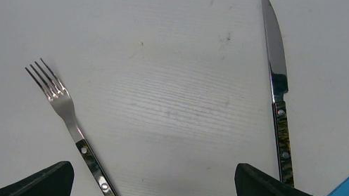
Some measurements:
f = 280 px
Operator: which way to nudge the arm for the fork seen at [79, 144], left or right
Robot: The answer is left.
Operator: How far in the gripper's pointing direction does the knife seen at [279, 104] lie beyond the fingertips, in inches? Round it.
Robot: 5 inches in the pointing direction.
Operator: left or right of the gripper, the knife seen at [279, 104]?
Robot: Should be right.
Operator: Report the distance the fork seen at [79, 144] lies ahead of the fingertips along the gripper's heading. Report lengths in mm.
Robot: Something like 106 millimeters.
